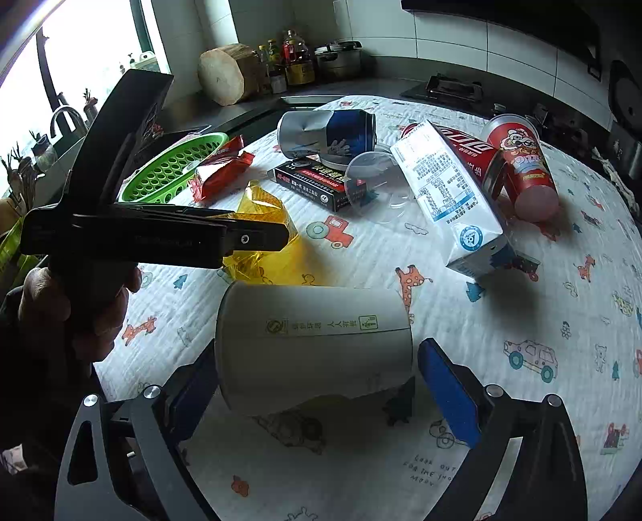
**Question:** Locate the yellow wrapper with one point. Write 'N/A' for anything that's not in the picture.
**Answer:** (261, 200)

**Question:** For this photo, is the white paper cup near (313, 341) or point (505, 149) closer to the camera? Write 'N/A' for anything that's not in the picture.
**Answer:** the white paper cup near (313, 341)

